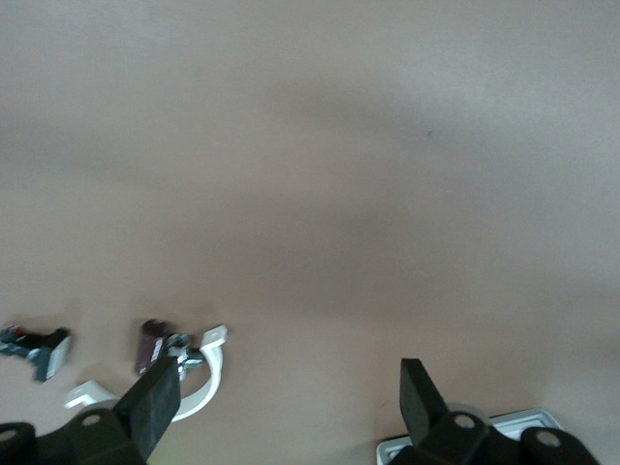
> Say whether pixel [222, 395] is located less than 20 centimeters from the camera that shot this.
nope
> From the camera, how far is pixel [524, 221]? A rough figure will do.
43 centimeters
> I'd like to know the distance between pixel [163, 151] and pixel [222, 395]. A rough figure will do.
32 centimeters
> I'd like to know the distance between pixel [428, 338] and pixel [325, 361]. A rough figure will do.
14 centimeters
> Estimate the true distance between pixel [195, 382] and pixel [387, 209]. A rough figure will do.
31 centimeters
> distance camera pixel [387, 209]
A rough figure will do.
40 centimeters
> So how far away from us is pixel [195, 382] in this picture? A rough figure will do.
46 centimeters
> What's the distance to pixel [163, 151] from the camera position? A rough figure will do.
34 centimeters
